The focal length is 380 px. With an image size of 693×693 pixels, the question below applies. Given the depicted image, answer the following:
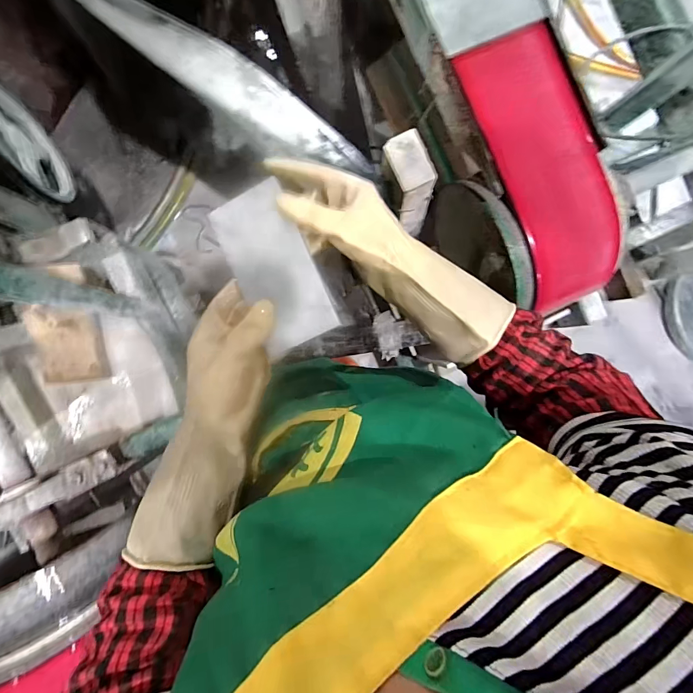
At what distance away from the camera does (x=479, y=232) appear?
760 millimetres

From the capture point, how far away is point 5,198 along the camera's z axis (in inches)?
26.02

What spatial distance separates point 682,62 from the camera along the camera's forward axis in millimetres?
718

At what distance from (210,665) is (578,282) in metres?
0.63

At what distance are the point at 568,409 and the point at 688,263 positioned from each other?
1348 millimetres

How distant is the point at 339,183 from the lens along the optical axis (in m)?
0.36

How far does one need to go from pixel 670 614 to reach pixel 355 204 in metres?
0.33

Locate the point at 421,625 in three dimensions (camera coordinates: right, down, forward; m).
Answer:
(0.035, 0.133, 0.182)

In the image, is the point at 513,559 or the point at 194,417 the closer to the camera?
the point at 513,559

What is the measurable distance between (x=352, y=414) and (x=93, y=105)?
58.89 inches

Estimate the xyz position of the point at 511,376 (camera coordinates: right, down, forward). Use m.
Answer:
(0.150, 0.027, 0.349)

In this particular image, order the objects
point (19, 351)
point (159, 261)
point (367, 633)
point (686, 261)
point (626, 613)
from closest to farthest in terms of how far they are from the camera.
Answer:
1. point (626, 613)
2. point (367, 633)
3. point (19, 351)
4. point (159, 261)
5. point (686, 261)

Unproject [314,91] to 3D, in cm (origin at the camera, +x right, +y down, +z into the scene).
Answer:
(-6.8, -53.5, 80.3)

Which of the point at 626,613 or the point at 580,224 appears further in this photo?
the point at 580,224

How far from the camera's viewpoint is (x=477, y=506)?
0.20 m

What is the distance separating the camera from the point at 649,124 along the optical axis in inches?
36.74

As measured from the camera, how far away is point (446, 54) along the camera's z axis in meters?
0.51

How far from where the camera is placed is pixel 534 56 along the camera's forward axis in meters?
0.51

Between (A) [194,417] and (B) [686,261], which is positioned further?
(B) [686,261]

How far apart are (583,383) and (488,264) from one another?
511 millimetres

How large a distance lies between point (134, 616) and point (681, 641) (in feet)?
1.06

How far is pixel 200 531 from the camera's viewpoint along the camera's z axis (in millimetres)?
315

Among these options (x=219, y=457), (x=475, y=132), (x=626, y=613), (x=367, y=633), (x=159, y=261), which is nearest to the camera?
(x=626, y=613)
